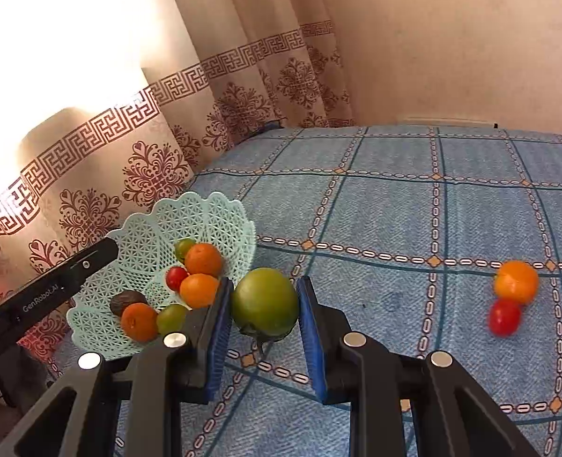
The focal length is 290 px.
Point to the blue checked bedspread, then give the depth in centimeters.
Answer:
(431,207), 28.0 centimeters

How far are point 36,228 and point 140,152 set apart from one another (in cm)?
20.5

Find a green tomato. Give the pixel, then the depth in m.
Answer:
(264, 303), 0.106 m

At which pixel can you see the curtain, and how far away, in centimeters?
(155, 164), 41.9 centimeters

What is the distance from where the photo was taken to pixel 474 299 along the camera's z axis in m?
0.195

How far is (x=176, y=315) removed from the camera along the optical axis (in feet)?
0.748

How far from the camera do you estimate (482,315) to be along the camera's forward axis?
0.183 metres

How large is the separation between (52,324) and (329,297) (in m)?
0.320

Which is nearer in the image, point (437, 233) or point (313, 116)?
point (437, 233)

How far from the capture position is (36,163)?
294mm

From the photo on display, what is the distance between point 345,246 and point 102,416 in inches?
9.92

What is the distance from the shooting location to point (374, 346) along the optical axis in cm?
7.7

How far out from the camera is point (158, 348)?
7.2cm

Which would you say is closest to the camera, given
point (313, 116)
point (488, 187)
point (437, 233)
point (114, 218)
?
point (437, 233)

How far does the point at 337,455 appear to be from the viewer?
5.66 inches

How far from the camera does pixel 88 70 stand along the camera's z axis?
1.022 feet

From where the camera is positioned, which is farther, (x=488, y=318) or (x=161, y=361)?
(x=488, y=318)

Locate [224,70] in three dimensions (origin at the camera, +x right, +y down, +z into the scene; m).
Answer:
(-0.116, -0.332, 0.534)

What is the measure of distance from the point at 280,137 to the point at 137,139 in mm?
261

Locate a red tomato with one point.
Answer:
(504, 317)

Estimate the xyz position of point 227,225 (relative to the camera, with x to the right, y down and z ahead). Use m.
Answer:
(-0.058, -0.003, 0.307)
